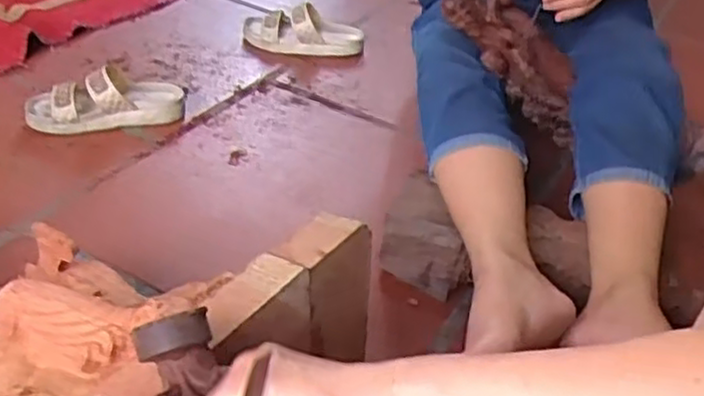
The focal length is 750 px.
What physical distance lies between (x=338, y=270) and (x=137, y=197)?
17.28 inches

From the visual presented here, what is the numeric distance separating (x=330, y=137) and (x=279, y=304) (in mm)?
644

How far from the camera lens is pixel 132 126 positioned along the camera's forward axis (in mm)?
1125

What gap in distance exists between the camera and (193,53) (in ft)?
4.444

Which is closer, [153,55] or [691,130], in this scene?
[691,130]

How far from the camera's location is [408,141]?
3.947 ft

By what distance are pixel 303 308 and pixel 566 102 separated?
22.24 inches

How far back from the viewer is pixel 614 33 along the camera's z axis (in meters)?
0.971

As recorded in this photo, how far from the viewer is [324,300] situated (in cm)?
63.7

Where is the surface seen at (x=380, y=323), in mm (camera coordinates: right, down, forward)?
(32, 141, 849)

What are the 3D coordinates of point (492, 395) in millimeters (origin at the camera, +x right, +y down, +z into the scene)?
(65, 91, 347)

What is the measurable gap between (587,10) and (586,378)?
746 millimetres

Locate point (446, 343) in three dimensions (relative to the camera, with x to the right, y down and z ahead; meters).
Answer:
(0.107, 0.165, 0.855)

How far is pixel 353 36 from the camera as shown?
1415 mm

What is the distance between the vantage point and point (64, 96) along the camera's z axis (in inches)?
43.57

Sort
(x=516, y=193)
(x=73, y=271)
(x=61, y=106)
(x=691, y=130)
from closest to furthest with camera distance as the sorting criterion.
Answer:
1. (x=73, y=271)
2. (x=516, y=193)
3. (x=691, y=130)
4. (x=61, y=106)

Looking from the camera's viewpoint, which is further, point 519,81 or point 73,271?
point 519,81

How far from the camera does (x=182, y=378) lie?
1.482 feet

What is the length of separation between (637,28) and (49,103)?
0.825 meters

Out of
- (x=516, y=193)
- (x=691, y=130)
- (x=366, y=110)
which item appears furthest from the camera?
(x=366, y=110)

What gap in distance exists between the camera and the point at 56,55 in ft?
4.226

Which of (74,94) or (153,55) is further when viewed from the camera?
(153,55)

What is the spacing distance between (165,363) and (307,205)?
1.921ft
